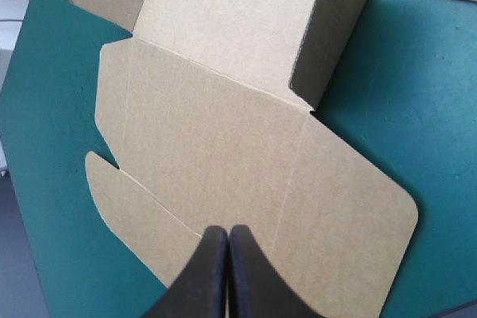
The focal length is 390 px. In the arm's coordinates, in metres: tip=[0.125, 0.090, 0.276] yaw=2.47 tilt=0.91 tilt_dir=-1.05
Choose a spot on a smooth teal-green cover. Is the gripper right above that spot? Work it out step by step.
Smooth teal-green cover: at (408, 116)
Where the gripper would land: (458, 193)
Offset right in the picture ≈ -0.032 m
Offset up in the picture ≈ 0.049 m
Picture right, in the arm's axes = (cos(yaw), sin(yaw)) = (cos(2.47), sin(2.47)) = (-0.783, 0.622)
Picture up, in the arm's axes = (-sin(yaw), cos(yaw)) = (-0.622, -0.783)
Move = offset right * picture right + offset up * picture up = -0.032 * (-0.783, 0.622) + 0.049 * (-0.622, -0.783) = (-0.005, -0.058) m
Target = tip + move = (0.125, 0.090) + (-0.005, -0.058) = (0.120, 0.032) m
Distance to move = sqrt((-0.005)^2 + (-0.058)^2) = 0.058 m
Lined up (within 0.02 m)? 0.058 >= 0.02, so no
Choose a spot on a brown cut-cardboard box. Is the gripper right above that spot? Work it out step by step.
Brown cut-cardboard box: at (213, 141)
Where the gripper would land: (458, 193)
Offset right in the picture ≈ -0.224 m
Offset up in the picture ≈ 0.021 m
Picture right, in the arm's axes = (cos(yaw), sin(yaw)) = (cos(2.47), sin(2.47)) = (-0.783, 0.622)
Picture up, in the arm's axes = (-sin(yaw), cos(yaw)) = (-0.622, -0.783)
Move = offset right * picture right + offset up * picture up = -0.224 * (-0.783, 0.622) + 0.021 * (-0.622, -0.783) = (0.162, -0.156) m
Target = tip + move = (0.125, 0.090) + (0.162, -0.156) = (0.287, -0.066) m
Distance to move = sqrt(0.162^2 + (-0.156)^2) = 0.225 m
Lined up (within 0.02 m)? 0.225 >= 0.02, so no
